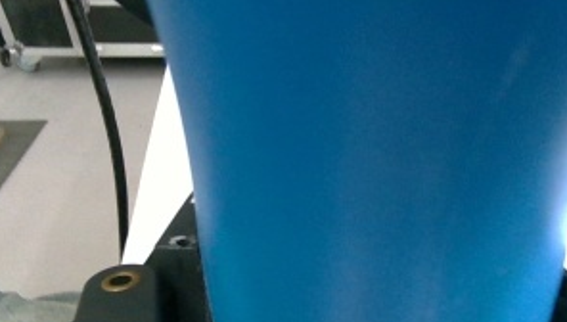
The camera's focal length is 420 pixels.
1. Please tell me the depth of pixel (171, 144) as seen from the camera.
0.333 meters
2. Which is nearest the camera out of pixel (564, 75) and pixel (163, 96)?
pixel (564, 75)
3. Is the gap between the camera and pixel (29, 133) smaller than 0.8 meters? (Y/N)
N
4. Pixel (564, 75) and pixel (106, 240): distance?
1.307 meters
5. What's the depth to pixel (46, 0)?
1.925 meters
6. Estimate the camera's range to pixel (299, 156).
0.045 meters
